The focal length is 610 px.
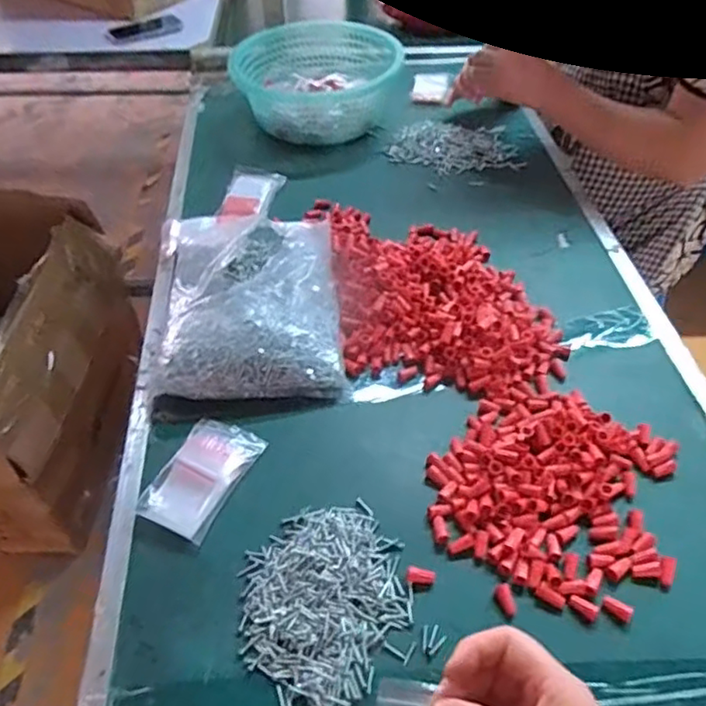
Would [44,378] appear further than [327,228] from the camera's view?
Yes

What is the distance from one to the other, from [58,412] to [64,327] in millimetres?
172

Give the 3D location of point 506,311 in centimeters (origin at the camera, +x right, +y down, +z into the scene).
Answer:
(17.7, -4.8, 71.0)

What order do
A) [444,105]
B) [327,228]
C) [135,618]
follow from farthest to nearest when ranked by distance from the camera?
[444,105], [327,228], [135,618]

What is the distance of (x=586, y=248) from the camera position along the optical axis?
2.664ft

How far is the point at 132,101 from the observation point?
2.522m

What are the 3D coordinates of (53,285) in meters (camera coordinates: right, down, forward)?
(-0.593, -0.133, 1.219)

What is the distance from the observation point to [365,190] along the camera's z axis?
3.035ft

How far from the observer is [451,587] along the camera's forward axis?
19.83 inches

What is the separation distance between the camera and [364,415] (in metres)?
0.633

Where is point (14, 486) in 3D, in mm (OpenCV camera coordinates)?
(-611, 240, 1101)

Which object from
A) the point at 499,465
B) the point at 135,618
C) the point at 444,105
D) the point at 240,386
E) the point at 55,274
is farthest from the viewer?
the point at 55,274

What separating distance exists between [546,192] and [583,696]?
2.439 ft

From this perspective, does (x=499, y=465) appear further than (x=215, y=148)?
No

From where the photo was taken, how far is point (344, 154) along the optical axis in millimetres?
987

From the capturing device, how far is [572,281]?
30.68 inches

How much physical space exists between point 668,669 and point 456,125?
2.708 ft

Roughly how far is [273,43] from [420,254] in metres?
0.534

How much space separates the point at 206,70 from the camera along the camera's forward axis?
1.223m

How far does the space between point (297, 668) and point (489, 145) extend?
0.825 m

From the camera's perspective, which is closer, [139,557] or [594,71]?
[139,557]

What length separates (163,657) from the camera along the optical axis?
471 mm

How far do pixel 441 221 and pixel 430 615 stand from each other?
55.6cm
